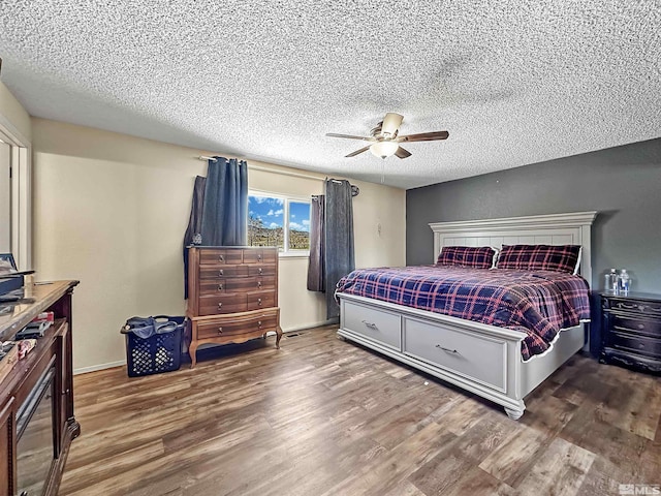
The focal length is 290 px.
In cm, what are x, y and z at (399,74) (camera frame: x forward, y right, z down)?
(179, 42, -106)

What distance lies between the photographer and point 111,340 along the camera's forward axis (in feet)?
8.92

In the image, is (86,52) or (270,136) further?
(270,136)

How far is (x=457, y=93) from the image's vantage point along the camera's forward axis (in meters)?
2.02

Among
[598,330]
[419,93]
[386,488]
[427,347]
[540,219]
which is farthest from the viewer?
[540,219]

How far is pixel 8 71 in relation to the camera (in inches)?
70.6

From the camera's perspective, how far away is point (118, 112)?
2311 mm

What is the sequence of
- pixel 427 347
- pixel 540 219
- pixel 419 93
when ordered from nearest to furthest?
1. pixel 419 93
2. pixel 427 347
3. pixel 540 219

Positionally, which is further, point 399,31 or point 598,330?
point 598,330

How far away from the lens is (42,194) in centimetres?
244

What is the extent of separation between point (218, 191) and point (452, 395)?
2958 millimetres

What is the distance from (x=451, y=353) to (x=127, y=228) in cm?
315

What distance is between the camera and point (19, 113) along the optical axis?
2.15m

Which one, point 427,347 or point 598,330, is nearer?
point 427,347

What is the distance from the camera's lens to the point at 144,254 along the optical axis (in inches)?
113

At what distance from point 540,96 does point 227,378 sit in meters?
3.25

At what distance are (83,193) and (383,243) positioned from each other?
3.97 metres

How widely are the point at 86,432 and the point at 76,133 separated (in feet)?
7.88

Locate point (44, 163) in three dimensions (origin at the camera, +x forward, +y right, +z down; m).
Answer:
(2.44, -2.40, -0.71)

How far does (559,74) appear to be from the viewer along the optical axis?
1783 mm

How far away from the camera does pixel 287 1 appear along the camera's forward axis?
127cm

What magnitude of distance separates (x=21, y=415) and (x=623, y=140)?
466 cm

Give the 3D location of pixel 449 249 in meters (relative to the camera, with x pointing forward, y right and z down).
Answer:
(4.34, 1.78, 0.02)
